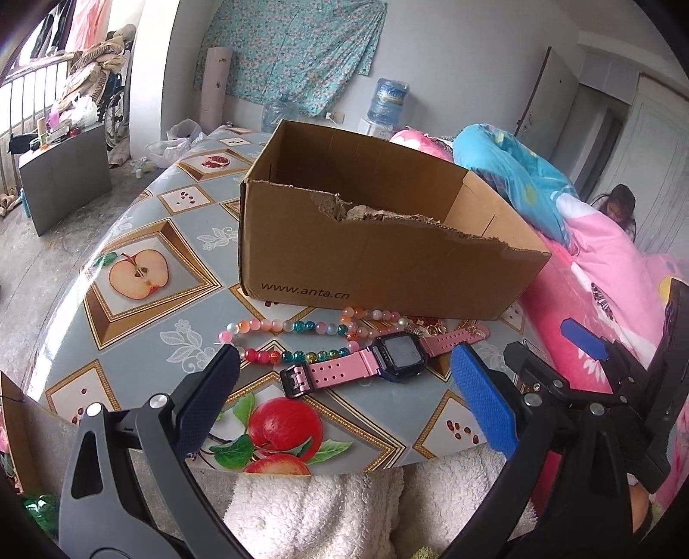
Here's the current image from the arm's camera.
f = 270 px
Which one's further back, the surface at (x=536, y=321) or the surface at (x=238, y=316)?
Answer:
surface at (x=536, y=321)
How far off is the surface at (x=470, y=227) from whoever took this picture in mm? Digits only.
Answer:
372
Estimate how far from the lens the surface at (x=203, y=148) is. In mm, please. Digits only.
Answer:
455
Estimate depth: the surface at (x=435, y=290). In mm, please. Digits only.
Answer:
242
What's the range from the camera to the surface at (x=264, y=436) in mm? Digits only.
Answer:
149
